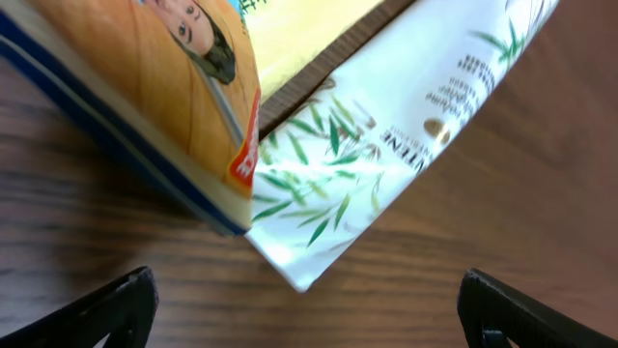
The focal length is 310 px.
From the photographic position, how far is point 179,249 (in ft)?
0.411

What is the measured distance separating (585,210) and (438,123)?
0.273 m

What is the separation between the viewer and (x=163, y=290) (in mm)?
124

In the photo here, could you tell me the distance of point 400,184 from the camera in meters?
0.131

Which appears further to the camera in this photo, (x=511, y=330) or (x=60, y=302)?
(x=60, y=302)

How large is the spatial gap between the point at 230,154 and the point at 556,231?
308 millimetres

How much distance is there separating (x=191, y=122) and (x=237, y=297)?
9.2cm

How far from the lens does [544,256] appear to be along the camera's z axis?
26.4cm

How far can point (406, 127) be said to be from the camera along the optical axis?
12.8cm

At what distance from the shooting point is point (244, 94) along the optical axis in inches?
3.55

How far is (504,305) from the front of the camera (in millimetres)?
75

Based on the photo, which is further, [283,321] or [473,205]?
[473,205]

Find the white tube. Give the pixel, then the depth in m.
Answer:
(387, 154), 0.127 m

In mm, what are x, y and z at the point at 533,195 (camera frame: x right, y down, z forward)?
(182, 18, 248)

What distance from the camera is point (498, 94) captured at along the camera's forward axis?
21.7 cm

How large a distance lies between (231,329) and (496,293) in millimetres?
108

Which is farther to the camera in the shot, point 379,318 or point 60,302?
point 379,318

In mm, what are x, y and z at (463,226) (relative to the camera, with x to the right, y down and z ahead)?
(106, 36, 210)
